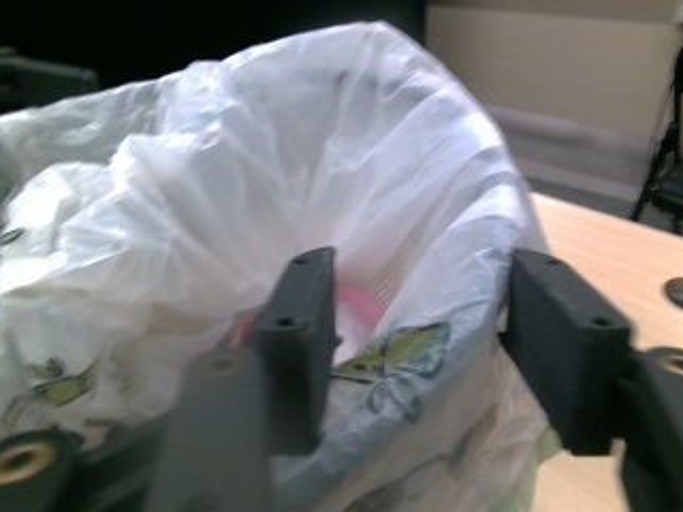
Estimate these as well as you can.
Of pixel (479,169) and pixel (380,438), the one nearer the lens is pixel (380,438).
Of pixel (641,374) and pixel (406,400), the one with the larger depth is pixel (406,400).
From the viewpoint of this photo, pixel (195,410) is 6 cm away.
The range from the camera to pixel (342,94) is 19 cm.
The z-distance from the camera to pixel (566,308) is 7 cm.
Pixel (342,94) and pixel (406,400) are 14 cm apart.
